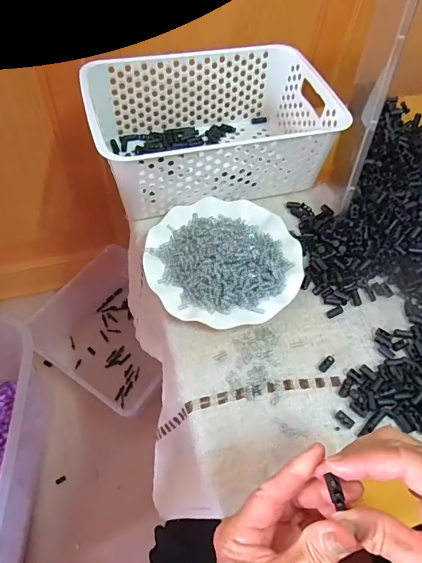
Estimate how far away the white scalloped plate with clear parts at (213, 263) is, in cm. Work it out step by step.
Edge pixels: (142, 263), (303, 263)
True size ≈ 18.9 cm
Size in pixels = 303 - 142 = 161 px
Focal length ≈ 400 px
Distance from the camera = focal length · true size / size in pixels = 400 · 18.9 / 161 = 47.0 cm
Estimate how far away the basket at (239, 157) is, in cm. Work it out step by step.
Edge pixels: (95, 146), (342, 102)
True size ≈ 34.5 cm
Size in pixels = √((342 - 95)² + (146 - 102)²) = 251 px
Distance from the camera = focal length · true size / size in pixels = 400 · 34.5 / 251 = 55.0 cm
